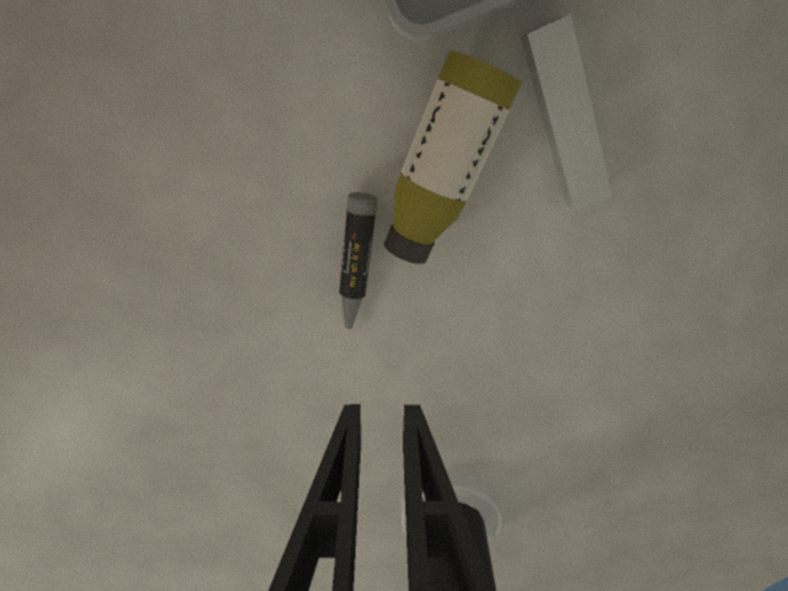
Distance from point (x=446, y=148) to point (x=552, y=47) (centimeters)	8
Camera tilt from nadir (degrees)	26
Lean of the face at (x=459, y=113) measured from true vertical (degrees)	75
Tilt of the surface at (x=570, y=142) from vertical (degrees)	90
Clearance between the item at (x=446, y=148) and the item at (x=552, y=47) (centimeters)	1
